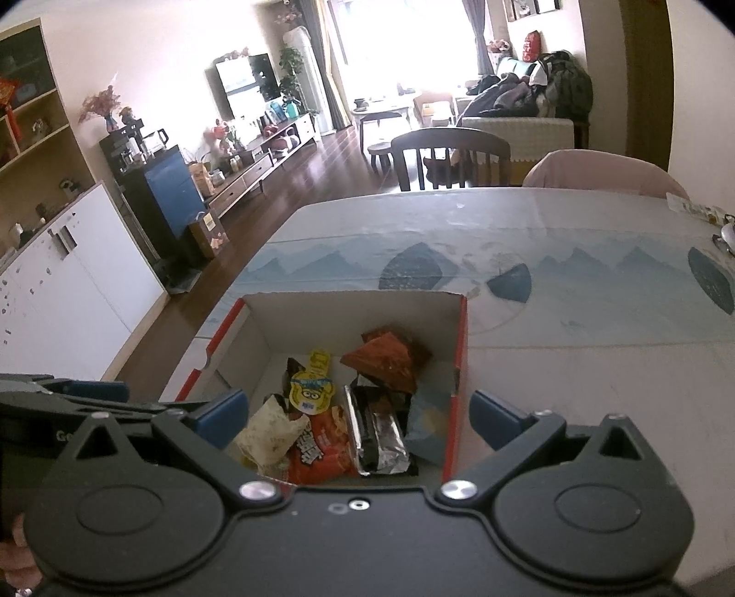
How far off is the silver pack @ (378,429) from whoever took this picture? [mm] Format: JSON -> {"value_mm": 291}
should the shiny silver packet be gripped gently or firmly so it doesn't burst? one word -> Gently
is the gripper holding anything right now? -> No, the jaws are open with nothing gripped between them.
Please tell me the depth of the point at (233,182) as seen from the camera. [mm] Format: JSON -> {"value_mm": 2609}
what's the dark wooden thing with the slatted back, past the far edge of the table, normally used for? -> It's a chair, used for sitting on.
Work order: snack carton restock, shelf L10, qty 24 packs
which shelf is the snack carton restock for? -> Shelf L10
